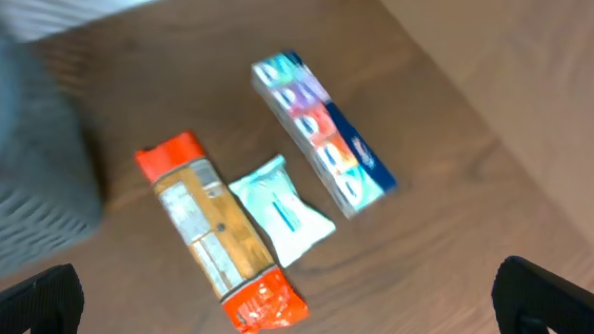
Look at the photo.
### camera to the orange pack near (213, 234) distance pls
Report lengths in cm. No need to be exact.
44 cm from the camera.

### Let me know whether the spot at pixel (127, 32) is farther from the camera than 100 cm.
no

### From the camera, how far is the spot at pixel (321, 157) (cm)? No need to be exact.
Depth: 46 cm.

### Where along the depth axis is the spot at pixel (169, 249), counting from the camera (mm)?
Around 459 mm.

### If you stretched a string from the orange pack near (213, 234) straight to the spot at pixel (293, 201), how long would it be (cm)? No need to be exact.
About 11 cm, straight-line.

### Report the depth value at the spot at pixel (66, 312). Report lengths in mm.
It's 89 mm away.

